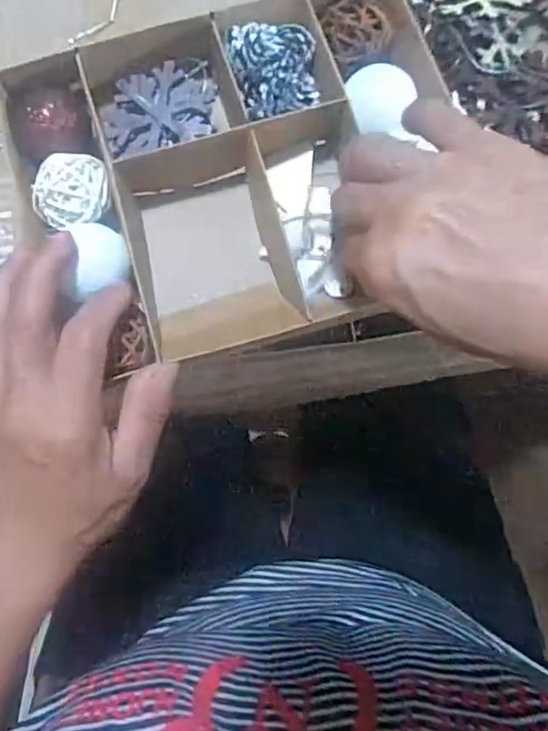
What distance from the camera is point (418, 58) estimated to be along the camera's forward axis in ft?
0.950

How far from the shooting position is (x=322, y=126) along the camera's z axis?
0.306m

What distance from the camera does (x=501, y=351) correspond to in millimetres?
207

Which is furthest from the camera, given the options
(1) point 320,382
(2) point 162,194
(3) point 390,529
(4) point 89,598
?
(3) point 390,529

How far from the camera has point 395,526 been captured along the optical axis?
0.513m

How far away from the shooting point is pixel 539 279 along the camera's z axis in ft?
0.643

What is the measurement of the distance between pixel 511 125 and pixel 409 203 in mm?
195

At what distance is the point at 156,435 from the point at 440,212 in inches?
5.72

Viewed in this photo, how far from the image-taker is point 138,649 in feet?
0.966

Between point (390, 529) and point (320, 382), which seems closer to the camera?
point (320, 382)

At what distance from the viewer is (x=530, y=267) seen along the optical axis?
7.78 inches

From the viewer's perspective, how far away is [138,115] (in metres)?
0.290

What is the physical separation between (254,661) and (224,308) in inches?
6.61

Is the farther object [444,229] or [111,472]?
[111,472]

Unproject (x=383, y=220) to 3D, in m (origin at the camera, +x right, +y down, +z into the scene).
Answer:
(0.040, -0.056, 0.223)

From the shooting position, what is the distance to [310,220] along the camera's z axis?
0.298 meters

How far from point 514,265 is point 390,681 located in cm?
17.4

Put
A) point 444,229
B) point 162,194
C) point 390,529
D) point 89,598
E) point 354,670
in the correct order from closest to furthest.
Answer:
point 444,229
point 354,670
point 162,194
point 89,598
point 390,529

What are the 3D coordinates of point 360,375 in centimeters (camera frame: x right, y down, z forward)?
(5.1, 0.4, 36.9)

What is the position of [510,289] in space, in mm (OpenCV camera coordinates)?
(75, -26, 198)

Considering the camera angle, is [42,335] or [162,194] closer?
[42,335]

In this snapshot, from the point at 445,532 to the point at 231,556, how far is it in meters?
0.175

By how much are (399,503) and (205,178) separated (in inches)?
13.06
